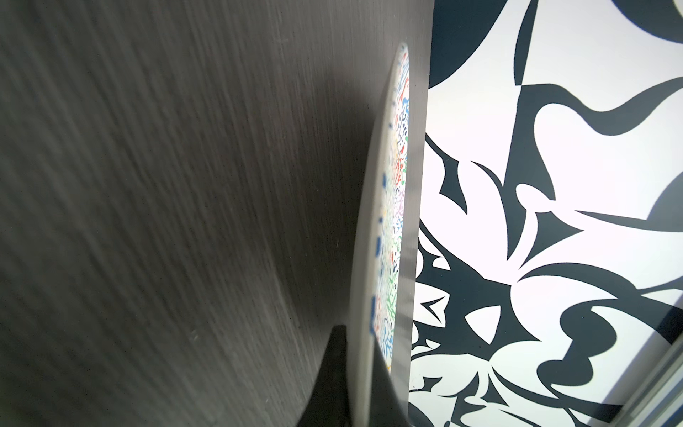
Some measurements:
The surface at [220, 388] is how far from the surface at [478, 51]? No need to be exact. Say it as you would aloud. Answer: four hundred nineteen millimetres
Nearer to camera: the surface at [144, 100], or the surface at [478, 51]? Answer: the surface at [144, 100]
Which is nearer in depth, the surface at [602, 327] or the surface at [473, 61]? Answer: the surface at [473, 61]
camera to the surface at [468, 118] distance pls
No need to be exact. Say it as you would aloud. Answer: three hundred sixty-six millimetres
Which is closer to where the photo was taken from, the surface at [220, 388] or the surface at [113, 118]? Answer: the surface at [113, 118]
